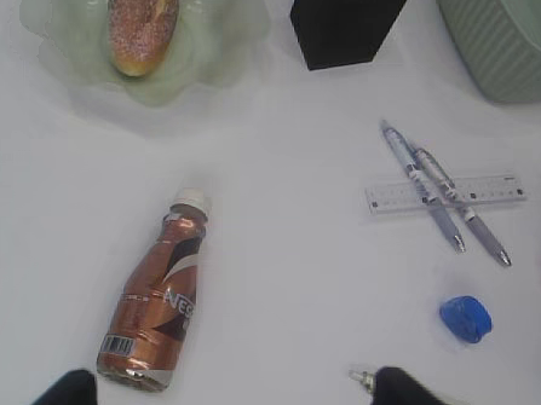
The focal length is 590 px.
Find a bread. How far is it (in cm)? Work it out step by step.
Position in the image: (140, 21)
Edges: (108, 31), (173, 31)
Span in pixels = 173 - 108 = 65 px
Physical span ≈ 5.9 cm
Depth = focal length * physical span / span in pixels = 590 * 5.9 / 65 = 53.6 cm
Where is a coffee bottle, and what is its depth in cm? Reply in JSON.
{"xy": [159, 307], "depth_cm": 43.9}
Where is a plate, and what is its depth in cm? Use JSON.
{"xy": [72, 52], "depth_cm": 55.5}
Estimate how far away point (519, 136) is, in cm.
61.8
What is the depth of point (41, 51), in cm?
56.8
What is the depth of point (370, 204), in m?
0.555
